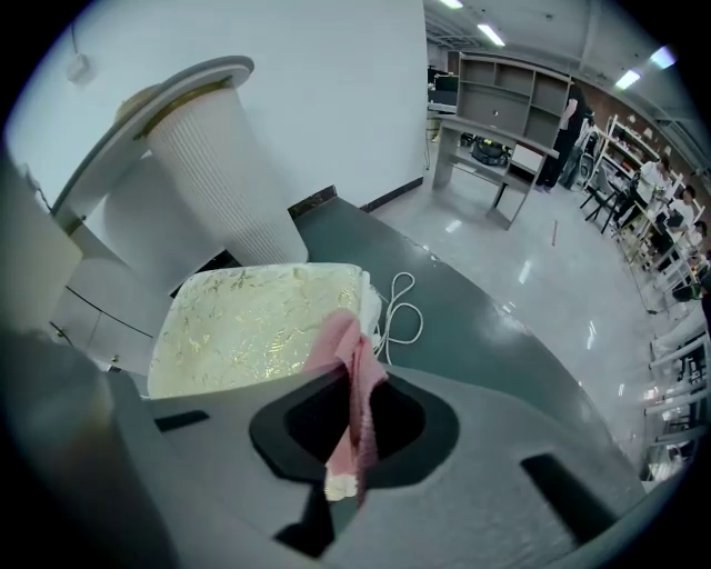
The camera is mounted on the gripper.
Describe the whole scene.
A fisheye view shows a gripper with a pink cloth at its jaws, above a dark green surface holding a pale yellow, gold-marked object and a looped white cord. A white ribbed column and a round-edged top stand to the left by a white wall. Beyond the table is a room with a shiny floor, a grey desk with shelves, and several people along the right side.
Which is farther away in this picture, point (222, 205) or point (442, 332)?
It would be point (442, 332).
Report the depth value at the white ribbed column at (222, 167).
308 mm or so.
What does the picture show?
A gripper holds a pink cloth in front of a pale yellow object with gold markings on a dark green table, in a large room with people in the background.
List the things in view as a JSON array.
["gripper", "pink cloth", "pale yellow object with gold markings", "white cord loop", "dark green tabletop", "white ribbed column", "white wall", "grey desk with shelves", "chairs", "people", "ceiling lights", "shiny floor"]
